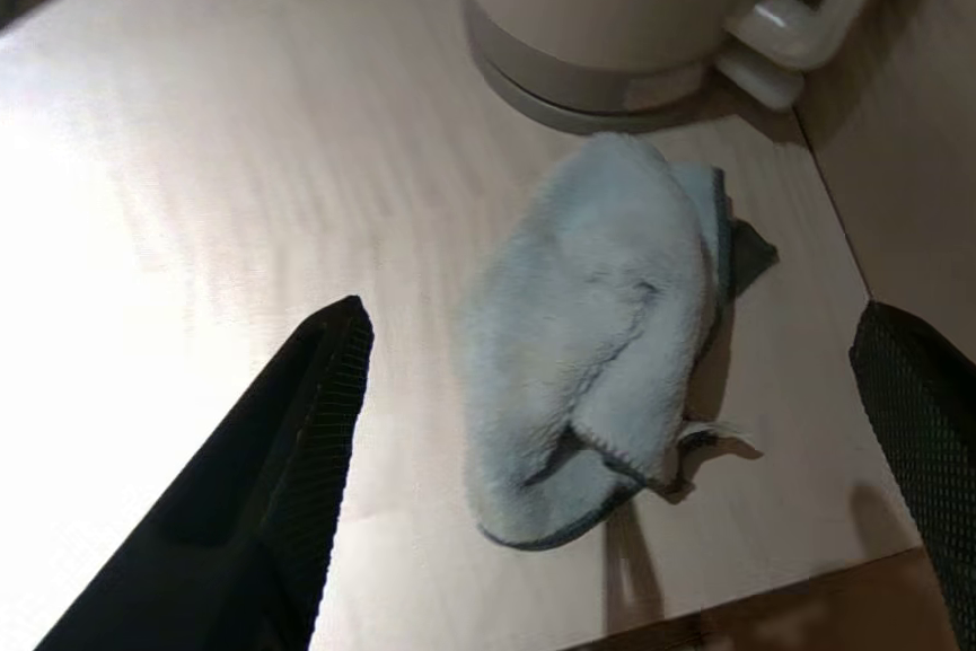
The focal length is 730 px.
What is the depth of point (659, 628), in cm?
29.3
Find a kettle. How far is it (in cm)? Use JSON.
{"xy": [624, 12], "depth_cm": 28.0}
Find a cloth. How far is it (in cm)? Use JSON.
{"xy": [590, 341], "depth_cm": 26.9}
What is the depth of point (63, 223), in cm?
33.9
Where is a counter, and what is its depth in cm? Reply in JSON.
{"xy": [117, 228], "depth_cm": 33.9}
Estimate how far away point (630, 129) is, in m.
0.35
